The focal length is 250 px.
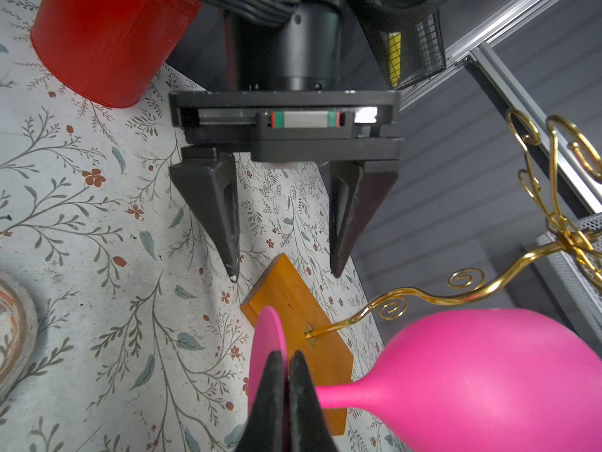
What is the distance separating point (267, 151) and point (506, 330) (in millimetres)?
147

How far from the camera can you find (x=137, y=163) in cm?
27.7

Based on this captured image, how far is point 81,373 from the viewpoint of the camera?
174 millimetres

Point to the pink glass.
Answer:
(486,375)

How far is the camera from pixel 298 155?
0.110 meters

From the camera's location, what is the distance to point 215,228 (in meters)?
0.130

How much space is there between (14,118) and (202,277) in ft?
0.686

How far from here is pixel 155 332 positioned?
8.82 inches

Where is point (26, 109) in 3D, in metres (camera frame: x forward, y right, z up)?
(0.209, -0.243, 0.096)

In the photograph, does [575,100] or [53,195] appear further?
[575,100]

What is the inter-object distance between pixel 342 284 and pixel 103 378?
0.458m

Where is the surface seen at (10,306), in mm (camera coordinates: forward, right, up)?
(149, -181, -47)

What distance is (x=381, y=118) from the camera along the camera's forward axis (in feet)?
0.371

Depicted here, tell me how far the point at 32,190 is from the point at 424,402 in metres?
0.298

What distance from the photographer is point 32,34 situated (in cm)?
23.2

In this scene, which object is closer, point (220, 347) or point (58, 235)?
point (58, 235)

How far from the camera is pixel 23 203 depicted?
0.603 ft

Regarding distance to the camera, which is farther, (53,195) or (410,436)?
(53,195)
